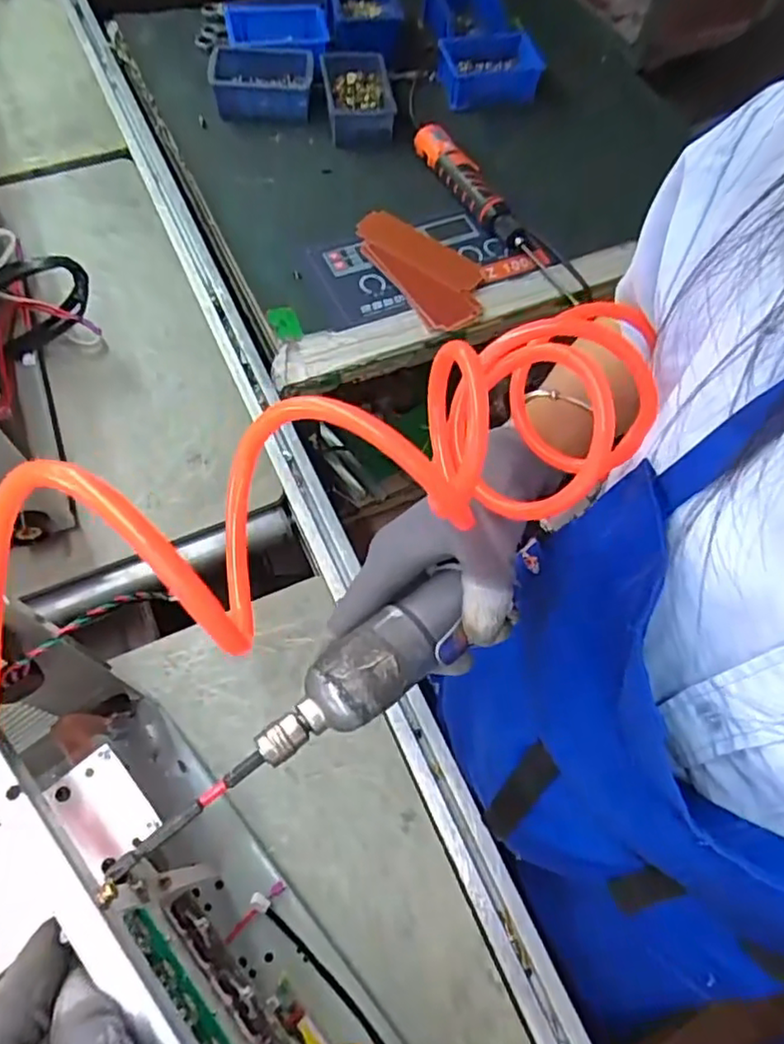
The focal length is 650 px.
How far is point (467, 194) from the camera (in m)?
0.873
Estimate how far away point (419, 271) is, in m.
0.830
